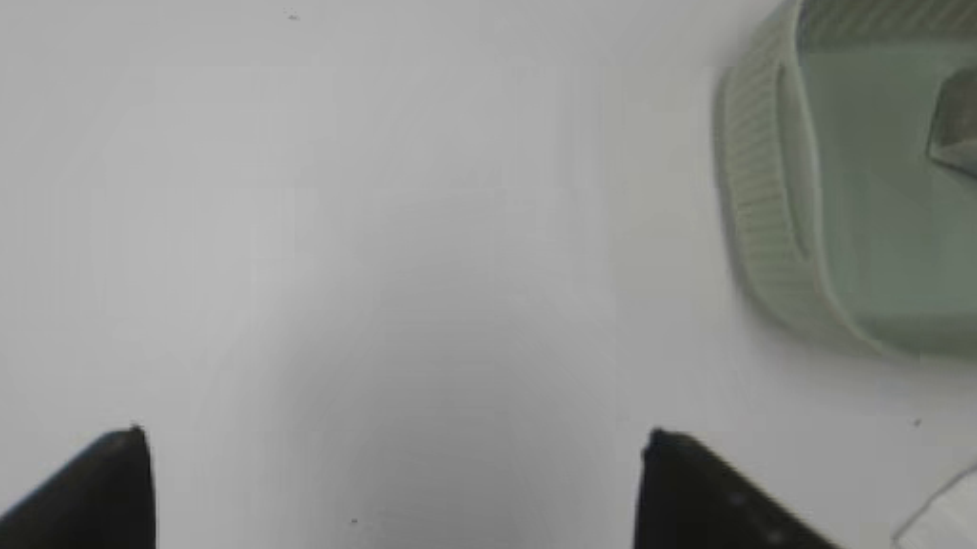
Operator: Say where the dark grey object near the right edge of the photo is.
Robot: In the green basket
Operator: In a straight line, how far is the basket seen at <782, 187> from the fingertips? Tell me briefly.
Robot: approx 26.2 centimetres
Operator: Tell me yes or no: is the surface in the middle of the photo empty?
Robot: Yes, apart from tiny specks
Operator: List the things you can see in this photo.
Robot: There is a pale green basket with a dark grey object in it, part of a white object in the lower right corner, two dark gripper fingers and a whitish surface with a few specks.
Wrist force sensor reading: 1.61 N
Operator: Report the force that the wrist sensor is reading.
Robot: The wrist force sensor reads 1.61 N.
